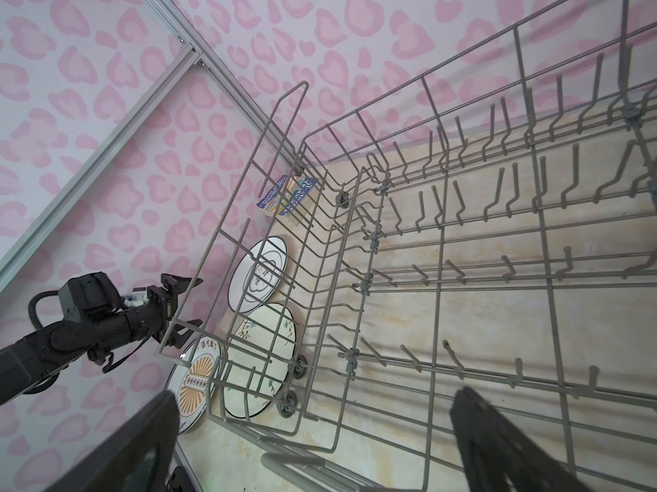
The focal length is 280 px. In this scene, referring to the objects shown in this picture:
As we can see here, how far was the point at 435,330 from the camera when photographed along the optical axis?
0.367 metres

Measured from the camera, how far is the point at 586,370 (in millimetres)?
271

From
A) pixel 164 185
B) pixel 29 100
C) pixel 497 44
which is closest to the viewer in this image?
pixel 497 44

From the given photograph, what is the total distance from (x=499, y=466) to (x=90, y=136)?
760mm

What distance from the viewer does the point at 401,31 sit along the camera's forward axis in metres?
0.468

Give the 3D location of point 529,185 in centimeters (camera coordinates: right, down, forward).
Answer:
(27.2, -7.7, 39.4)

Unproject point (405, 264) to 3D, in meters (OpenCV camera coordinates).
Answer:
(0.120, 0.028, 0.444)

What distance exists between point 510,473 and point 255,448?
1.551ft

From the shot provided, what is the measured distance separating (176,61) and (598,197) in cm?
79.0

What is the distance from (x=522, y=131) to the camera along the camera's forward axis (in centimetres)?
45.3

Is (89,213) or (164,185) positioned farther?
(164,185)

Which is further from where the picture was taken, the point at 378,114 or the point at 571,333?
the point at 378,114

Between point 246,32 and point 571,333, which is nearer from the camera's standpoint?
point 571,333

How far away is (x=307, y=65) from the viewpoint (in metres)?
0.596

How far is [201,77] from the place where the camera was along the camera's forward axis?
688mm

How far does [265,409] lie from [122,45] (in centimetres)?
74.7

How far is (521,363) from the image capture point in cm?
29.9

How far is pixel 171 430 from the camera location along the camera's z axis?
92 mm

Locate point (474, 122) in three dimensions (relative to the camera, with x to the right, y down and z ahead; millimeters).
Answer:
(270, -215, 534)

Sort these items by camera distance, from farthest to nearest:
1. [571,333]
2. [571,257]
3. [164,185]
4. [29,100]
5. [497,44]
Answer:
[164,185], [29,100], [497,44], [571,257], [571,333]

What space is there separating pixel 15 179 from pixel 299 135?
2.018 feet

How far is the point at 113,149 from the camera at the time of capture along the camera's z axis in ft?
1.786

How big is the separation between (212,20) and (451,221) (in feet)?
2.103
